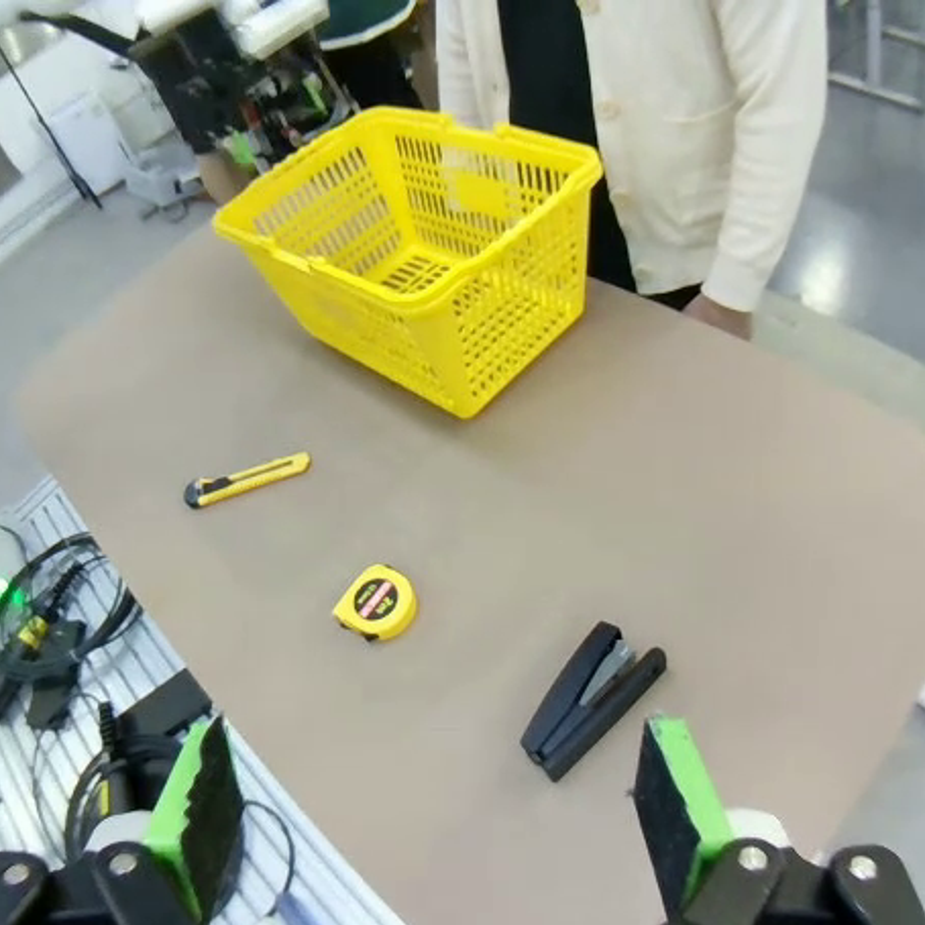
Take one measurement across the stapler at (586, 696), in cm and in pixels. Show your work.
Physical span ≈ 5.3 cm
Edges: (560, 672), (614, 722)
Apparent span = √((614 − 560)² + (722 − 672)²) = 74 px
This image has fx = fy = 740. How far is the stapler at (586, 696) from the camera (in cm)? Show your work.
Depth = focal length × physical span ÷ apparent span = 740 × 5.3 ÷ 74 = 53.0 cm
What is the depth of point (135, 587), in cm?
72.2
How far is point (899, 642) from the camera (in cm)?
47.8
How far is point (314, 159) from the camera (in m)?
0.775
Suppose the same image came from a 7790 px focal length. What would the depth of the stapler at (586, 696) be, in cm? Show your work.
Depth = focal length × physical span ÷ apparent span = 7790 × 5.3 ÷ 74 = 557.9 cm
